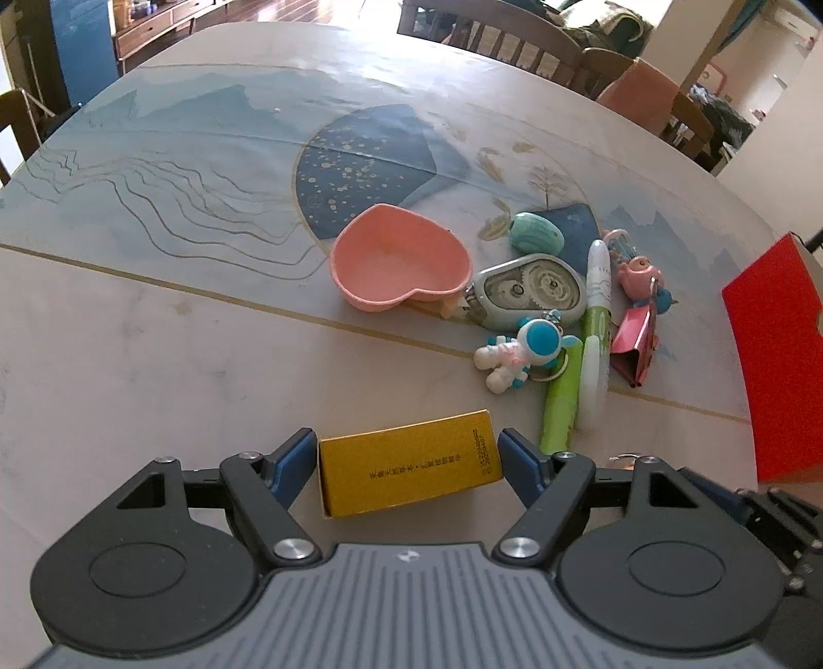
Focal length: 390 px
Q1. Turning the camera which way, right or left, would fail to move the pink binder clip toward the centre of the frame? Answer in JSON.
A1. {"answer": "left"}

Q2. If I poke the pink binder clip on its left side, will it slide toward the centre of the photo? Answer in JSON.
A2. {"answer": "no"}

